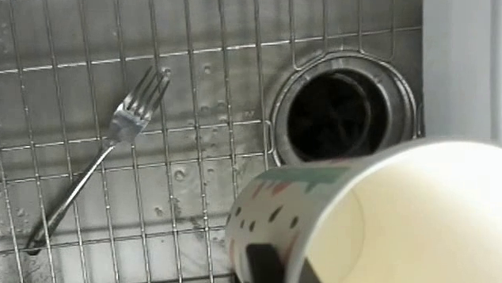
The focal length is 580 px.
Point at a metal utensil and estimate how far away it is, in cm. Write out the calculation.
Pixel: (131, 119)
Opposite edges: (28, 254), (163, 74)
Apparent size = √((163 - 28)² + (254 - 74)²) = 225 px
True size ≈ 18.9 cm
Distance from the camera = focal length · true size / apparent size = 580 · 18.9 / 225 = 48.7 cm
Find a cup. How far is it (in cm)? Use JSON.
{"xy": [433, 224], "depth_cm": 20.7}
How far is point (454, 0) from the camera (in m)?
0.367
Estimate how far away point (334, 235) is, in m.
0.249
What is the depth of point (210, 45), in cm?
46.8
